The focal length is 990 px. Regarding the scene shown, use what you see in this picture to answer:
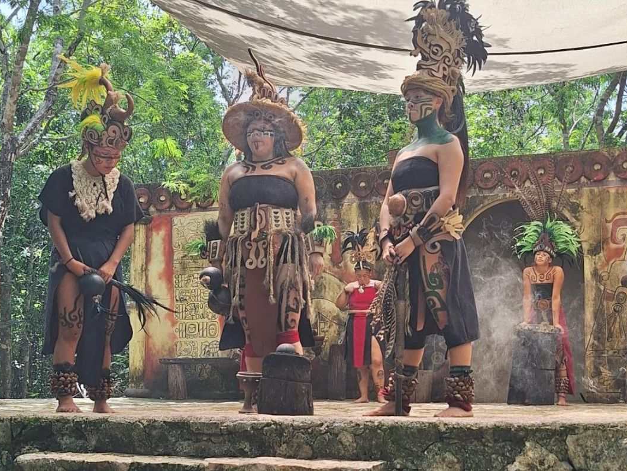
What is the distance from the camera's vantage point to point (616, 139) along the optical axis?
1731 centimetres

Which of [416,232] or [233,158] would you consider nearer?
[416,232]

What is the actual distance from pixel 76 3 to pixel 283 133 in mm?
11607

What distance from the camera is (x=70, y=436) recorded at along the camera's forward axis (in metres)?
4.90

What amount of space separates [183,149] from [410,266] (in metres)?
14.4

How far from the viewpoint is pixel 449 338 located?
5057 millimetres

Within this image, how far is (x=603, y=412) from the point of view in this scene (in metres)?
6.49

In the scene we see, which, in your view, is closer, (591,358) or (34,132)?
(591,358)

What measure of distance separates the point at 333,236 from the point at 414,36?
3969 millimetres

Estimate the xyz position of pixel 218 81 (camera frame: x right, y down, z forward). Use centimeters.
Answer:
(-203, -328, 2108)

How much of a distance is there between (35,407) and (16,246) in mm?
12298

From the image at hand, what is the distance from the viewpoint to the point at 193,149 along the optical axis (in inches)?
763

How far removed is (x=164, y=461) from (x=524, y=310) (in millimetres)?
5346

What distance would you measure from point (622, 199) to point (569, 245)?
3.94ft

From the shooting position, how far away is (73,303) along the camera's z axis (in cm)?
584

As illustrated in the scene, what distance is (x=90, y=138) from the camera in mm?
6012

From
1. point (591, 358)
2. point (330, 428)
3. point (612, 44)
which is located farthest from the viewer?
point (591, 358)

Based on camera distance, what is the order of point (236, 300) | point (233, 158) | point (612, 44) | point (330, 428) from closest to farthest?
point (330, 428)
point (236, 300)
point (612, 44)
point (233, 158)

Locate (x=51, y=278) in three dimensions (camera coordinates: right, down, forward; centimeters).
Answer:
(-157, 26, 592)

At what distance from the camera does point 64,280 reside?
584 centimetres

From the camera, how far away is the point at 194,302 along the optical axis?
435 inches

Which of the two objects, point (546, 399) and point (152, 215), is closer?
point (546, 399)

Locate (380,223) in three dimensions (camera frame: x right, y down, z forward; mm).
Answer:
(362, -67, 5338)
